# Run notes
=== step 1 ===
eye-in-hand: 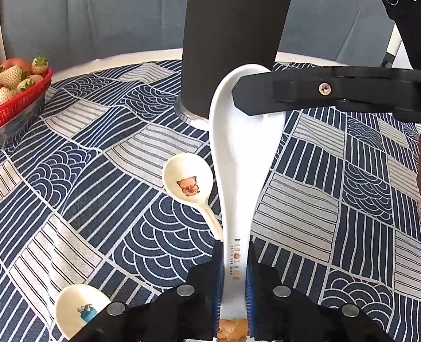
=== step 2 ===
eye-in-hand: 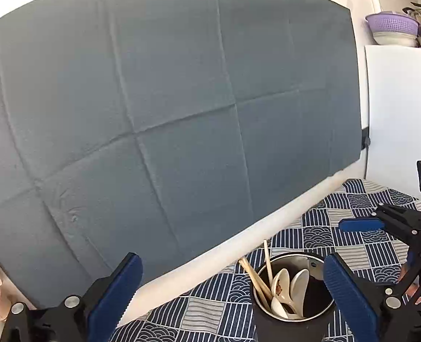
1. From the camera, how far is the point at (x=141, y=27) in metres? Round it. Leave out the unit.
0.31
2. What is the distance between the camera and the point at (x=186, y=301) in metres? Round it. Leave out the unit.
0.39
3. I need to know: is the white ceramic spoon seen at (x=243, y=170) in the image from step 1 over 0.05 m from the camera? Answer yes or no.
Yes
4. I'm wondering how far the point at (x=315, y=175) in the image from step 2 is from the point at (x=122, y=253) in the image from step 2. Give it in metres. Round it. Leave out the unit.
0.58
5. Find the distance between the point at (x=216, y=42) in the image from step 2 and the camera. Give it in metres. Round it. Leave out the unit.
0.38
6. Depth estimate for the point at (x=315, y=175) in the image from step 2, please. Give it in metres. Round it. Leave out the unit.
0.64
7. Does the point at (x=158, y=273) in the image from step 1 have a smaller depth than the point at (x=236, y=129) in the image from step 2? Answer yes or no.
Yes
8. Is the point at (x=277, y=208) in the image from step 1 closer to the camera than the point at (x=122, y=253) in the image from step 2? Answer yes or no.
Yes
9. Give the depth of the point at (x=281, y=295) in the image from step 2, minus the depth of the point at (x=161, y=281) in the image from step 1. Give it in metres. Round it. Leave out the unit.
0.10
